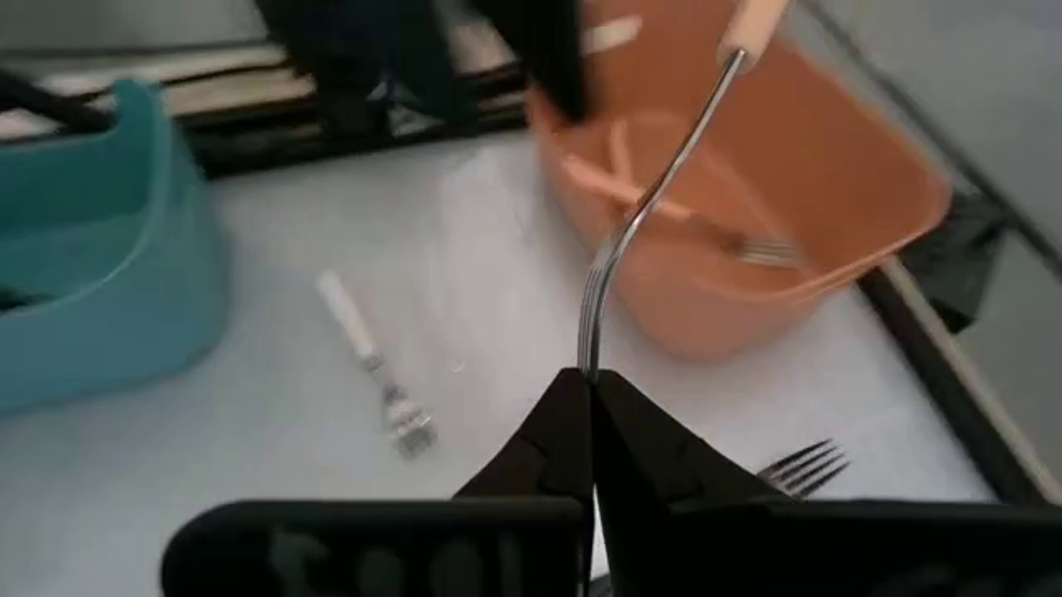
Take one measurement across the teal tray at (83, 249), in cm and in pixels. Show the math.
True size ~ 20.4 cm
Edges: (115, 85), (115, 390)
Apparent size = 390 - 85 = 305 px
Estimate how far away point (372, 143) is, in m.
0.48
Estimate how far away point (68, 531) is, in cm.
31.9
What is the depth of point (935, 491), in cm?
33.5
